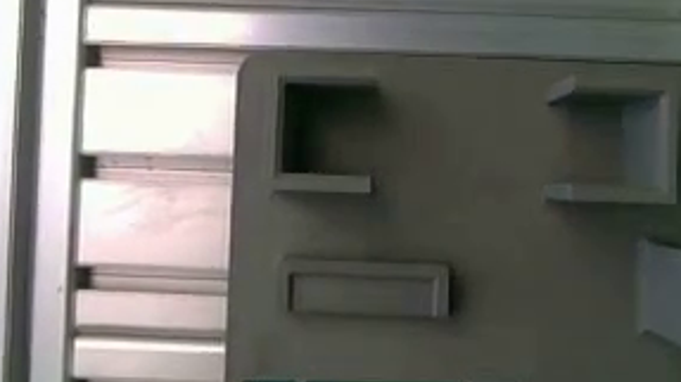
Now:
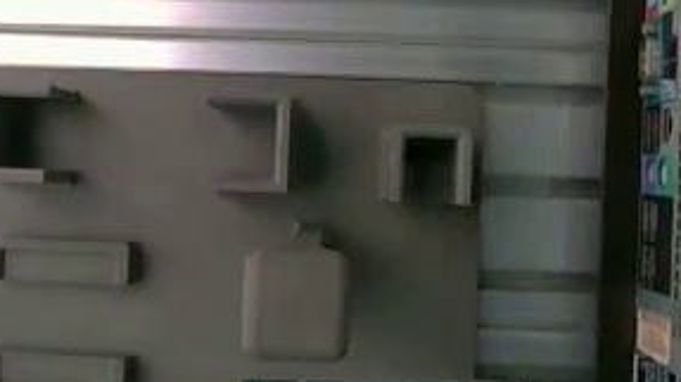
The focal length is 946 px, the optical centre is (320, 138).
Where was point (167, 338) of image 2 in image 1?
[486, 381]
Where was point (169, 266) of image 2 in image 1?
[489, 294]
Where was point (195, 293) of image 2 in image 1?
[521, 326]
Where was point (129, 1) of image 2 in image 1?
out of view
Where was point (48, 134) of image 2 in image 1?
[338, 132]
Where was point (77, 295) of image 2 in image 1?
[376, 329]
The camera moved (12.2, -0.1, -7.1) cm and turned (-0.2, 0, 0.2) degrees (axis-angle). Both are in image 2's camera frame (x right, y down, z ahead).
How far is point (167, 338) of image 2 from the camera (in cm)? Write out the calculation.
In image 1: (486, 381)
Lens distortion: small
With the camera's turn undone = (486, 381) rotated by (0.2, 0, -0.2) degrees = (487, 377)
Shift in x = 487 − 167 = 320 px
Pixels from centre = 487 − 320 = 167 px
Depth = (focal length × move right − pixels from centre × move ahead) ÷ shift = (946 × 12.2 − 167 × (-7.1)) ÷ 320 = (11541.2 − (-1185.7)) ÷ 320 = 12726.9 ÷ 320 = 39.8 cm
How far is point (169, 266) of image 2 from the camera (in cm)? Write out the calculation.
In image 1: (489, 294)
Lens distortion: small
With the camera's turn undone = (489, 294) rotated by (0.2, 0, -0.2) degrees = (489, 290)
Shift in x = 489 − 169 = 320 px
Pixels from centre = 489 − 320 = 169 px
Depth = (focal length × move right − pixels from centre × move ahead) ÷ shift = (946 × 12.2 − 169 × (-7.1)) ÷ 320 = (11541.2 − (-1199.9)) ÷ 320 = 12741.1 ÷ 320 = 39.8 cm
